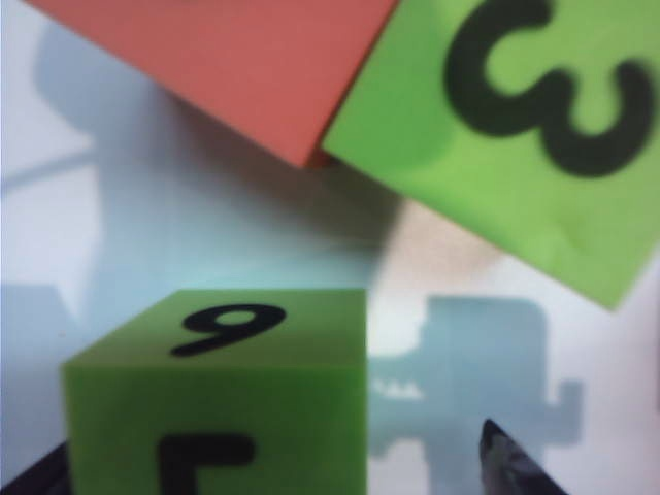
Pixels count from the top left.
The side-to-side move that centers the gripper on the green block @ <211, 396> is 0.012 m left.
